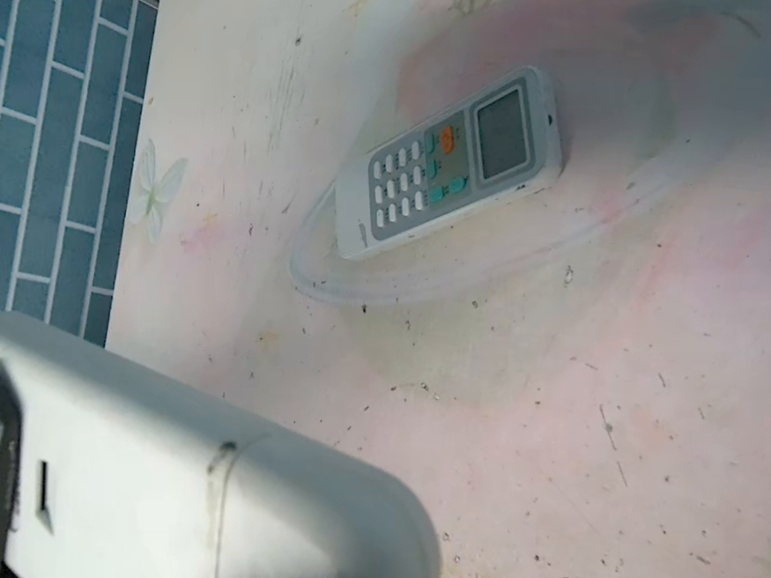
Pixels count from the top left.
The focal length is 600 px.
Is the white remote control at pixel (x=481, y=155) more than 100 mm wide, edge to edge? no
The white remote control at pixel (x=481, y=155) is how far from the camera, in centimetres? about 28.7 cm
